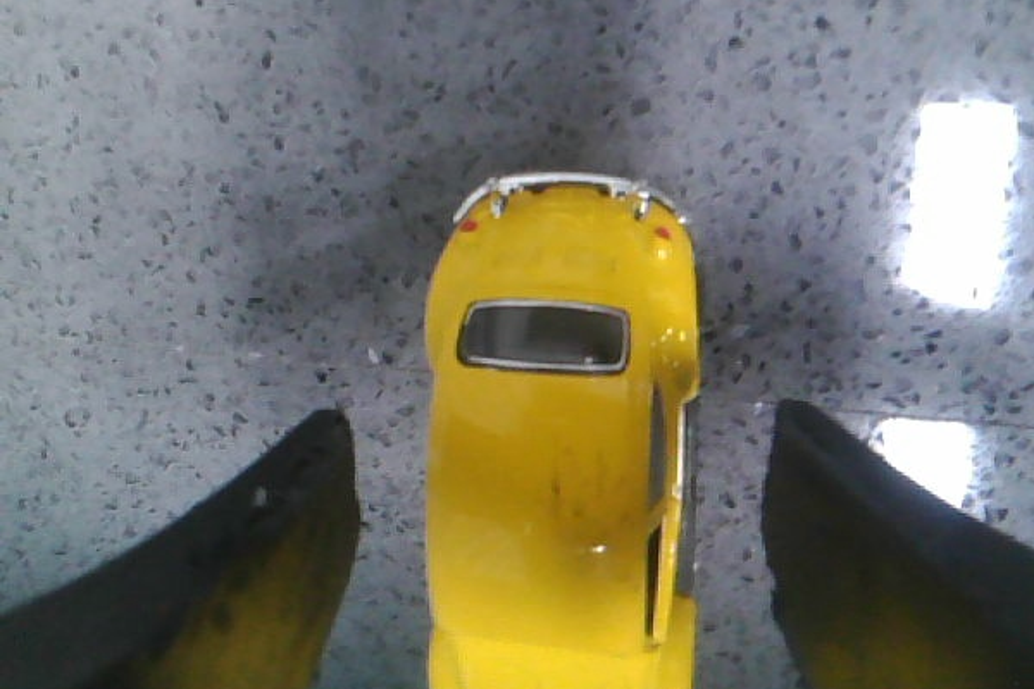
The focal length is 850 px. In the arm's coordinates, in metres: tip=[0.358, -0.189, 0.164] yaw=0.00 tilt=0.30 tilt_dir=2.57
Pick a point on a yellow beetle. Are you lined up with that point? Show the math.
Yellow beetle: at (560, 317)
Spot straight below the gripper: (558, 490)
Error right in the image ~ -0.003 m
Error up in the image ~ 0.023 m
Image right, in the arm's axes = (cos(yaw), sin(yaw)) = (cos(0.00), sin(0.00)) = (1.000, 0.000)
Image up, in the arm's axes = (-sin(yaw), cos(yaw)) = (0.000, 1.000)
Move = error right * image right + error up * image up = -0.003 * (1.000, 0.000) + 0.023 * (0.000, 1.000) = (-0.003, 0.023) m
Goal = tip + move = (0.358, -0.189) + (-0.003, 0.023) = (0.355, -0.166) m
Distance to move = sqrt((-0.003)**2 + 0.023**2) = 0.023 m
Lined up (within 0.02 m)? 0.023 >= 0.02, so no
